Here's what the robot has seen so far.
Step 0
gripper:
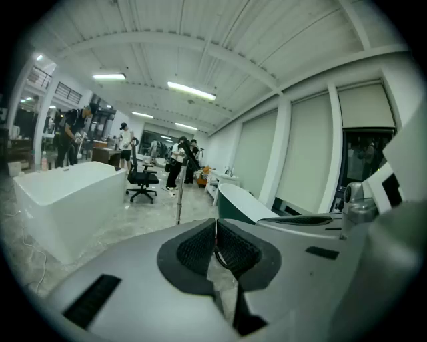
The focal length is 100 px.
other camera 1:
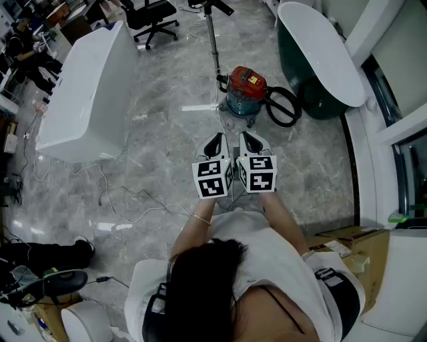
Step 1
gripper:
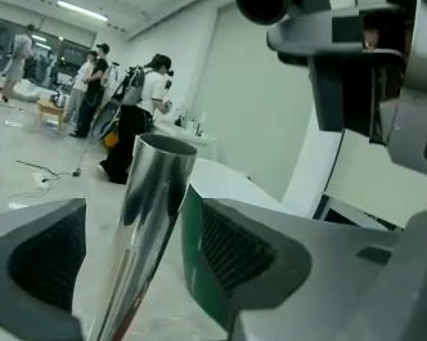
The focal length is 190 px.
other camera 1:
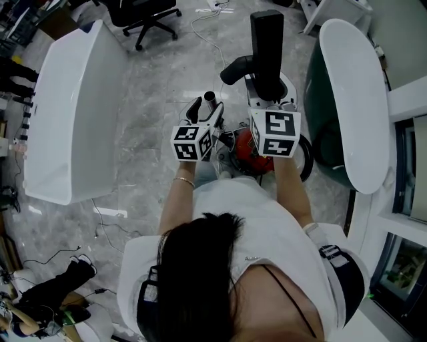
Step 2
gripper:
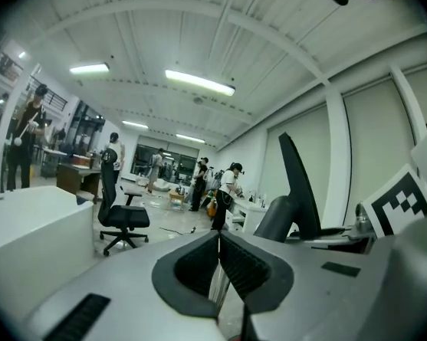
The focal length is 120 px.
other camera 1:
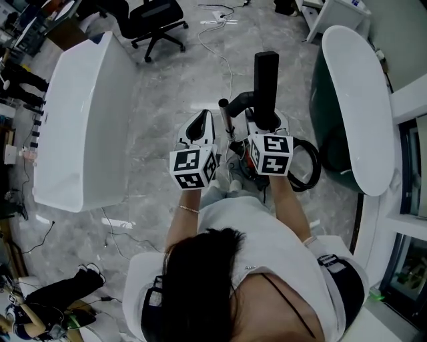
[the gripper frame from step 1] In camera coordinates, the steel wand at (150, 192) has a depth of 9 cm.
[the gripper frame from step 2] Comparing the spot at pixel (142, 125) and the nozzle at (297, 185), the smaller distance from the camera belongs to the nozzle at (297, 185).
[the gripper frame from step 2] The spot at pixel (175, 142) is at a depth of 494 cm.
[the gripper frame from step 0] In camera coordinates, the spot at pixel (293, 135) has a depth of 151 cm.
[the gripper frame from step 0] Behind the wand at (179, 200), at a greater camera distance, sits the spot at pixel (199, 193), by 218 cm.
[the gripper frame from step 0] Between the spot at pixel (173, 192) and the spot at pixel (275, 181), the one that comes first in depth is the spot at pixel (275, 181).
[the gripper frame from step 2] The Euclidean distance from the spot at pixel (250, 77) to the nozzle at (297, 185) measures 233 cm.
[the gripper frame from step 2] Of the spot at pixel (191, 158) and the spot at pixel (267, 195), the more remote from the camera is the spot at pixel (191, 158).
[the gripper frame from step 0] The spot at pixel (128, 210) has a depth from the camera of 123 cm.
